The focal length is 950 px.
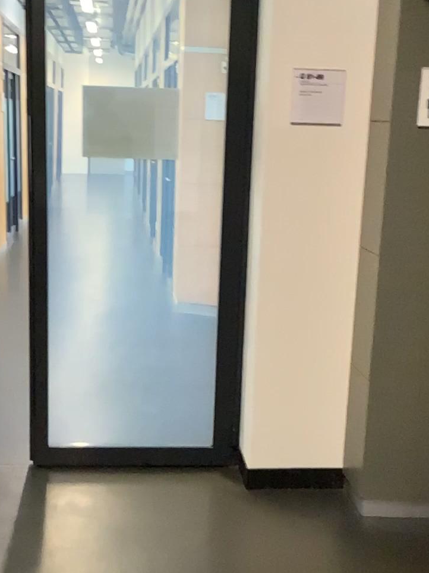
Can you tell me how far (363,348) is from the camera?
3960 mm

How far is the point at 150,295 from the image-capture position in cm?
427

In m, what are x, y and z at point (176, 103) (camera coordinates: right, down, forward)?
(-0.16, -0.78, 4.10)

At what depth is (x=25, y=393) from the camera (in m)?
4.33

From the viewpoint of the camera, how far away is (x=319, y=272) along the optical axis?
3984 millimetres

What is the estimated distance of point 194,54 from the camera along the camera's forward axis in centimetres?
408

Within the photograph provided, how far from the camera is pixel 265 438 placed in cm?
418

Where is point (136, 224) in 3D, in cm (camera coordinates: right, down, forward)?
(-34, -27, 421)

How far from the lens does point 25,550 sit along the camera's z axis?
3.45 meters

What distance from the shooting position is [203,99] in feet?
13.5

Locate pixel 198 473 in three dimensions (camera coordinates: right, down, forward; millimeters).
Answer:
(-71, 852, 4285)

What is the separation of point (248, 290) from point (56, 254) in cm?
87

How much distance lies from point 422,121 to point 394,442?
127 centimetres

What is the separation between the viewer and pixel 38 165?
13.6 feet
